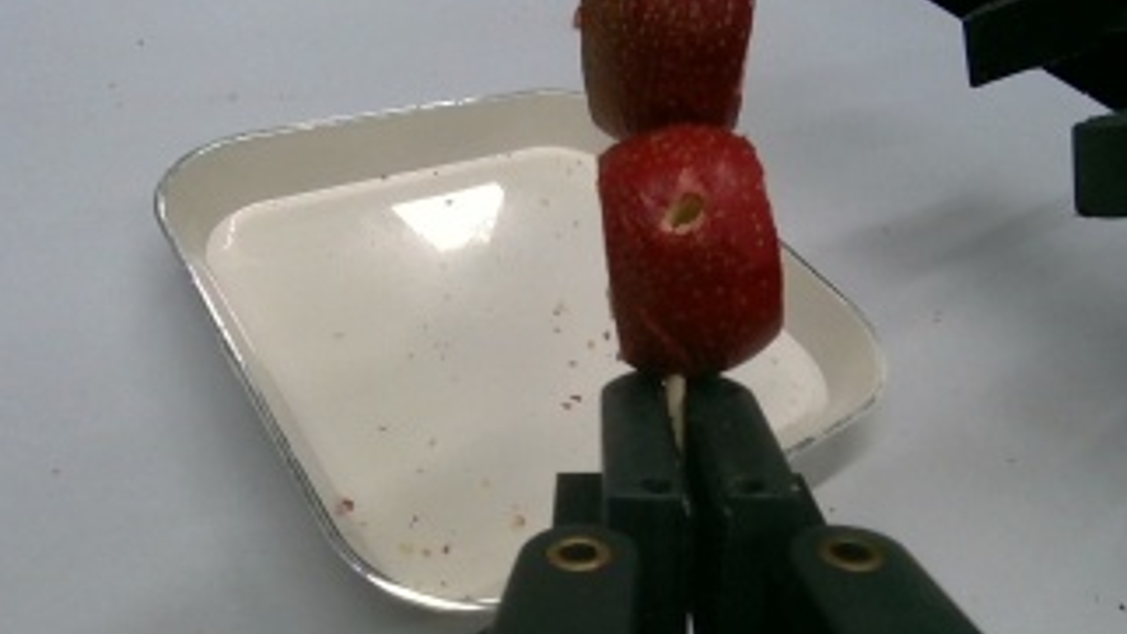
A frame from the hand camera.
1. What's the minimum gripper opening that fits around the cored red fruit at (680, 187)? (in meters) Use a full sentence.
A grasp on the cored red fruit at (680, 187) requires a jaw opening of about 0.02 m.
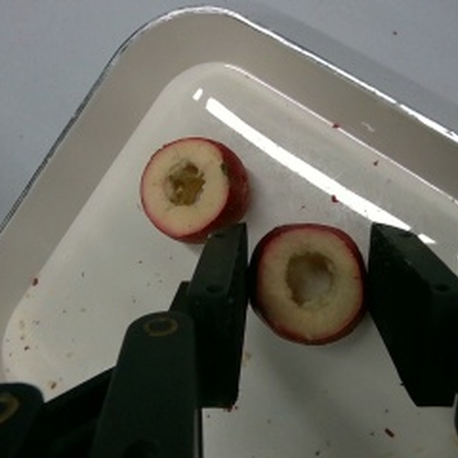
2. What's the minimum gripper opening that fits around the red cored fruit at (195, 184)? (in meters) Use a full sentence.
A grasp on the red cored fruit at (195, 184) requires a jaw opening of about 0.03 m.
